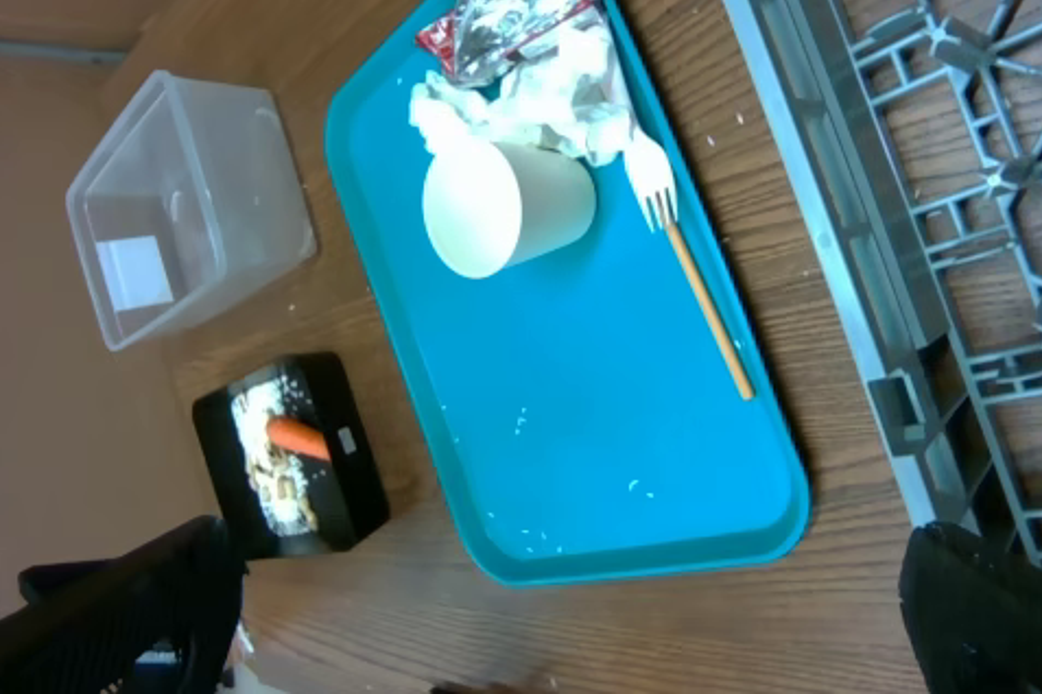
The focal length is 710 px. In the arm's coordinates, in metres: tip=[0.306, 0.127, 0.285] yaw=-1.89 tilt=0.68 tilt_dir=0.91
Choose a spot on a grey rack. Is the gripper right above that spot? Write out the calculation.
Grey rack: at (894, 238)
Spot straight below the gripper: (958, 270)
Gap right in the picture ≈ -0.020 m
Gap up in the picture ≈ 0.016 m
Picture right, in the arm's axes = (cos(yaw), sin(yaw)) = (cos(-1.89), sin(-1.89)) = (-0.314, -0.949)
Picture up, in the arm's axes = (-sin(yaw), cos(yaw)) = (0.949, -0.314)
Move = gap right * picture right + gap up * picture up = -0.020 * (-0.314, -0.949) + 0.016 * (0.949, -0.314) = (0.021, 0.014) m
Target = tip + move = (0.306, 0.127) + (0.021, 0.014) = (0.327, 0.141) m
Distance to move = sqrt(0.021^2 + 0.014^2) = 0.025 m
Lined up (within 0.02 m)? 0.025 >= 0.02, so no
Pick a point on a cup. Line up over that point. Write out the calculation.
Cup: at (505, 193)
Spot straight below the gripper: (958, 270)
Gap right in the picture ≈ -0.203 m
Gap up in the picture ≈ 0.028 m
Picture right, in the arm's axes = (cos(yaw), sin(yaw)) = (cos(-1.89), sin(-1.89)) = (-0.314, -0.949)
Picture up, in the arm's axes = (-sin(yaw), cos(yaw)) = (0.949, -0.314)
Move = gap right * picture right + gap up * picture up = -0.203 * (-0.314, -0.949) + 0.028 * (0.949, -0.314) = (0.090, 0.184) m
Target = tip + move = (0.306, 0.127) + (0.090, 0.184) = (0.396, 0.311) m
Distance to move = sqrt(0.090^2 + 0.184^2) = 0.205 m
Lined up to begin with (within 0.02 m)? 0.205 >= 0.02, so no
